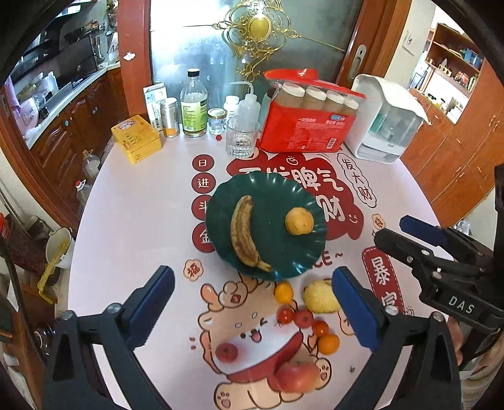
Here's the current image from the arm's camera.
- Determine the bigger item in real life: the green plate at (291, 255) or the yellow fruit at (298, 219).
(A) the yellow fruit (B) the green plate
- B
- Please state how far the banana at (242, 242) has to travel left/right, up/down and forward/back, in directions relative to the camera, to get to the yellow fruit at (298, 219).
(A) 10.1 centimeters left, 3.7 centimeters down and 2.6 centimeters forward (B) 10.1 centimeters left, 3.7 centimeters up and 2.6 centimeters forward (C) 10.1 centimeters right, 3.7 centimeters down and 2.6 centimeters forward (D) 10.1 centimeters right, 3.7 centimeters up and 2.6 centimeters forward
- D
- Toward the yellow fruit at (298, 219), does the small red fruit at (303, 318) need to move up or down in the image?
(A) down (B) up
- B
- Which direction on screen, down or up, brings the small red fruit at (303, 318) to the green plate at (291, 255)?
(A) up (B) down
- A
